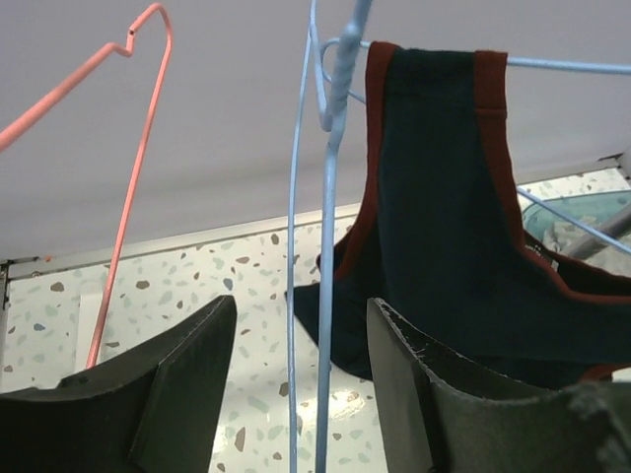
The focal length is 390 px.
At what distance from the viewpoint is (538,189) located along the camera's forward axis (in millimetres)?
737

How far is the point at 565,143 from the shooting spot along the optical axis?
0.716 m

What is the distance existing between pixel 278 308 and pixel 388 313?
1.512 ft

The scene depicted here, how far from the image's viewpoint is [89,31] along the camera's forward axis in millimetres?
327

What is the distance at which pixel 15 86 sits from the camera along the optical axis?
351 mm

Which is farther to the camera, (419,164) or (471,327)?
(471,327)

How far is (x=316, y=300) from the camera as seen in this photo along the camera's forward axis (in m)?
0.555

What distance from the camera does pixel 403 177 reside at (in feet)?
0.954

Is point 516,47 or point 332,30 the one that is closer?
point 332,30

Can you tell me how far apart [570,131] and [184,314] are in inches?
28.41

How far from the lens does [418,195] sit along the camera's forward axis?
0.296 meters

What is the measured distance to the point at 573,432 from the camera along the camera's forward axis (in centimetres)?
3.5

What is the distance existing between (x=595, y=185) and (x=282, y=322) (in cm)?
67.5

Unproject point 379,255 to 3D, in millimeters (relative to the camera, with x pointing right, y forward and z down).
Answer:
(60, 402, 17)

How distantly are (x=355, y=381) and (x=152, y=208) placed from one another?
380mm

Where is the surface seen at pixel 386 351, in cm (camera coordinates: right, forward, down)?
(1.7, 10.2, 3.0)

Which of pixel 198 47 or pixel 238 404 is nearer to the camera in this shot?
pixel 198 47

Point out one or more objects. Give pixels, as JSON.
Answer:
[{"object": "light blue hanger", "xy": [326, 296]}]
